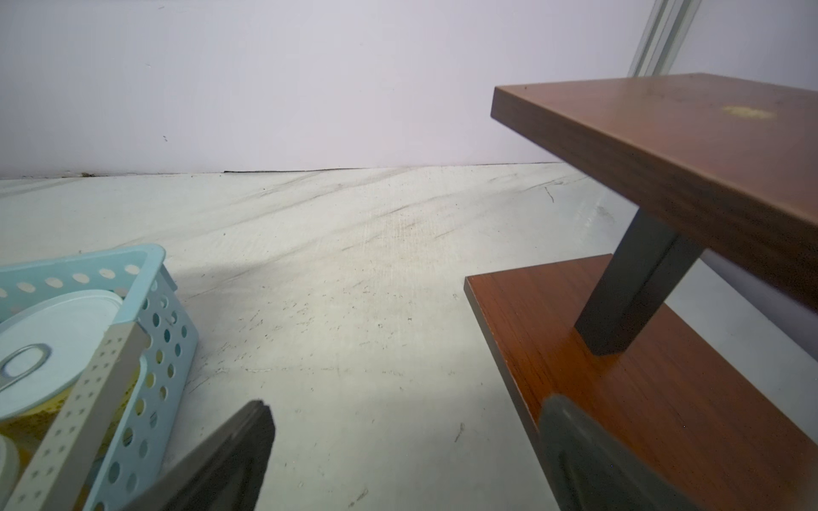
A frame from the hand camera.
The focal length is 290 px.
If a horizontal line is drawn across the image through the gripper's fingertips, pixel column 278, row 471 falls below it.
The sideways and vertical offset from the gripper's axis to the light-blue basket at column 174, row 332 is 160 millimeters to the left and 49 millimeters down.
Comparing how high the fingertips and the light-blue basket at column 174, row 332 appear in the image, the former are lower.
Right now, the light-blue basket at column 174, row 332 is 190 millimeters from the gripper tips.
